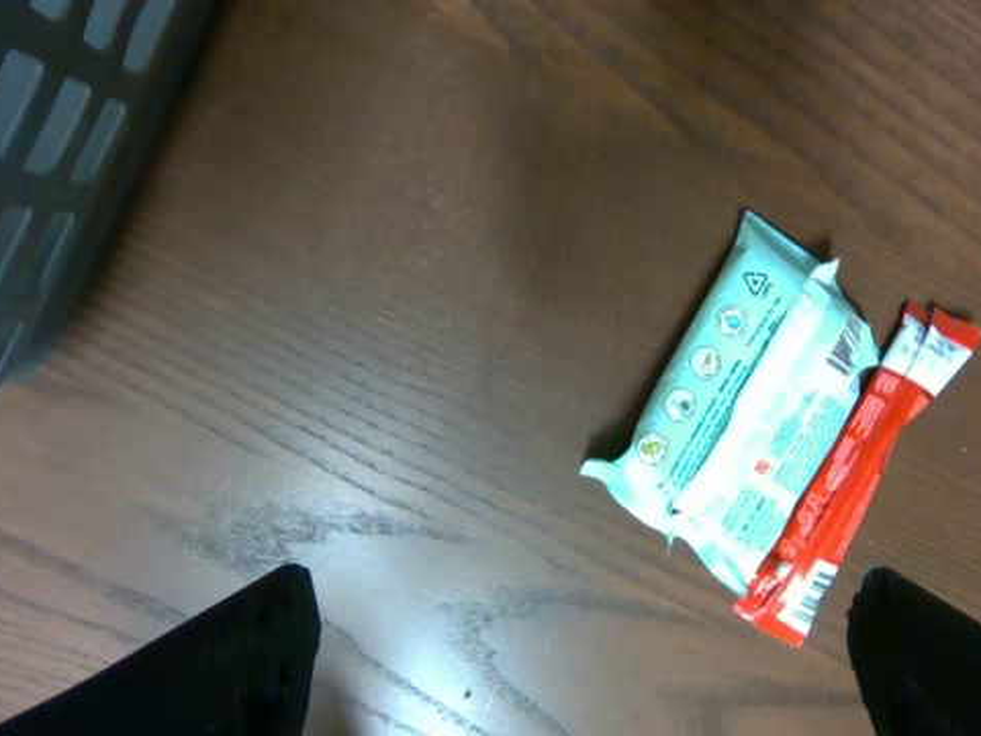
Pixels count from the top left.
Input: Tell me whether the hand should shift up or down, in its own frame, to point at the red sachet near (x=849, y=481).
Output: down
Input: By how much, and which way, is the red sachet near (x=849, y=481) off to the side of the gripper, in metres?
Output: 0.111 metres right
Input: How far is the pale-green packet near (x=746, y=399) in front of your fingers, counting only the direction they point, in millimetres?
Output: approximately 152 millimetres
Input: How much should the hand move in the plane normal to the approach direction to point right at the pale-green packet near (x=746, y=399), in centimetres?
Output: 6.5 centimetres right, 4.9 centimetres down
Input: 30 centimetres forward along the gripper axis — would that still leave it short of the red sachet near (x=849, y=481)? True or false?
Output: false
